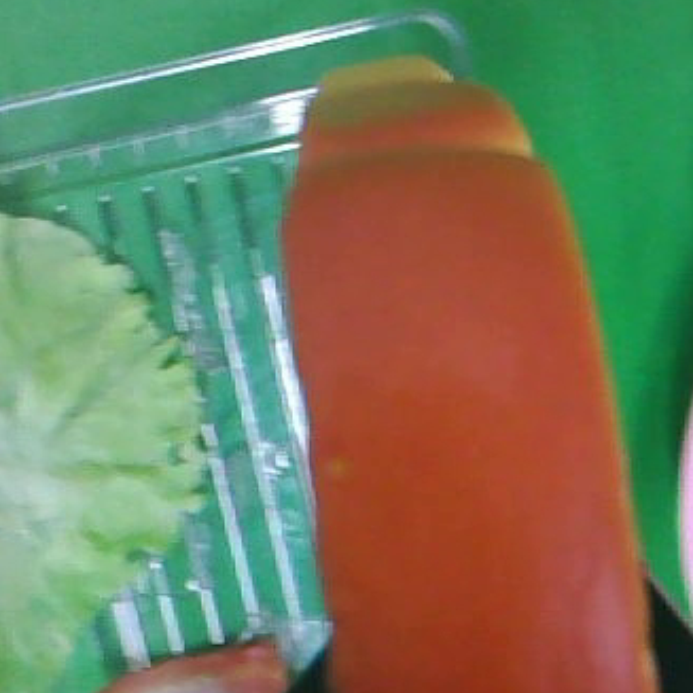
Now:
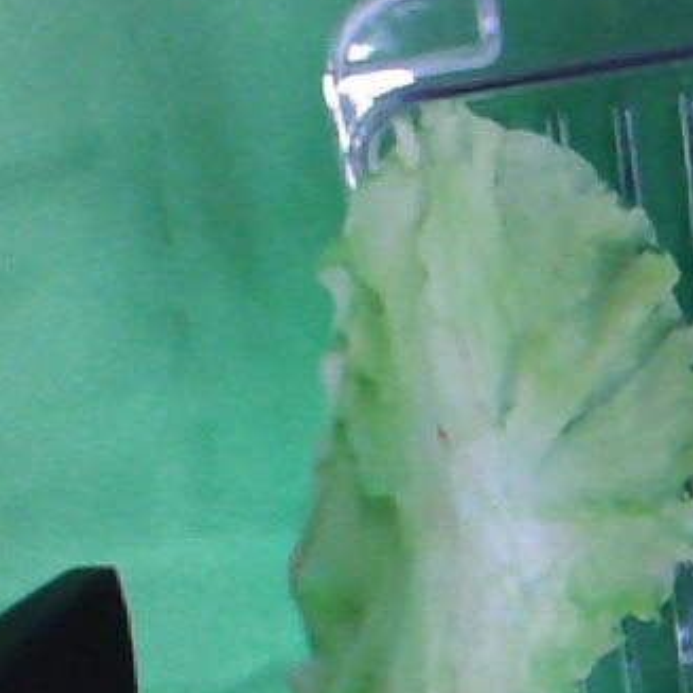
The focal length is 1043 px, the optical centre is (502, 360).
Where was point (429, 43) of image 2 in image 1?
out of view
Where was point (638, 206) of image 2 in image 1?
[121, 262]
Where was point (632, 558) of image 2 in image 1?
[142, 508]
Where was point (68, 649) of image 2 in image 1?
on the gripper
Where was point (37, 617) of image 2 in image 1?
on the gripper
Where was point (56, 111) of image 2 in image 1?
out of view
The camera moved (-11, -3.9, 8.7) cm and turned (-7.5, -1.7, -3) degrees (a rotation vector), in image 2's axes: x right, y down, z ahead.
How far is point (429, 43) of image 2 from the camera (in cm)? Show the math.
Match in image 1: out of view, so can't triangulate
Depth by eye ~ 17.0 cm
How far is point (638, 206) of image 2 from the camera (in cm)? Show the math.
Match in image 1: (121, 262)
Lens distortion: small
With the camera's turn undone = (121, 262) rotated by (7.5, 1.7, 3) degrees = (157, 104)
Shift in x = 157 - 638 = -481 px
Pixels from centre = 157 - 502 = -345 px
Depth = (focal length * move right - pixels from centre * move ahead) / shift = (1043 * (-11) - (-345) * 8.7) / (-481) = (-11473 - (-3001.5)) / (-481) = -8471.5 / (-481) = 17.6 cm
